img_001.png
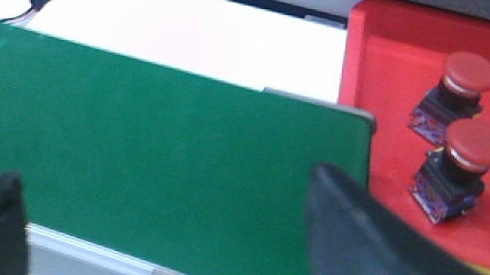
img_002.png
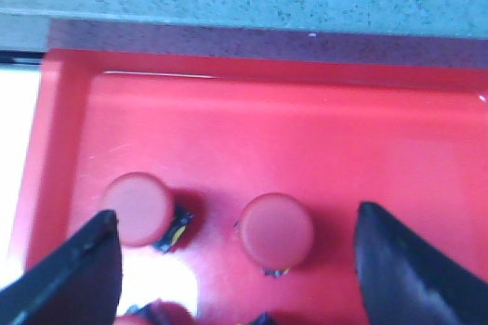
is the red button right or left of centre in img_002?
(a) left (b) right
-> (a)
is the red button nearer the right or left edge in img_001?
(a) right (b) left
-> (a)
